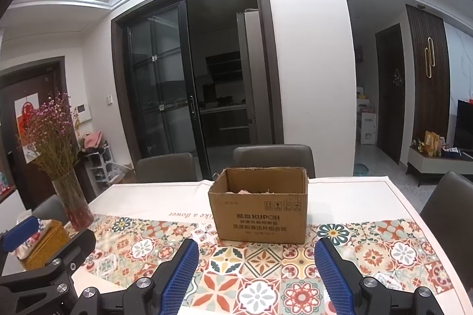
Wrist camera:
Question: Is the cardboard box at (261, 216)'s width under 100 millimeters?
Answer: no

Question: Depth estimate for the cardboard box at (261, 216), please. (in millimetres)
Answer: 474 millimeters

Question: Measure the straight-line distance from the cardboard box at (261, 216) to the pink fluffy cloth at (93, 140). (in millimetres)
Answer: 2164 millimeters

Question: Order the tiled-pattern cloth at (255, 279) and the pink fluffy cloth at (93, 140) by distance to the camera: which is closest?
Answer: the tiled-pattern cloth

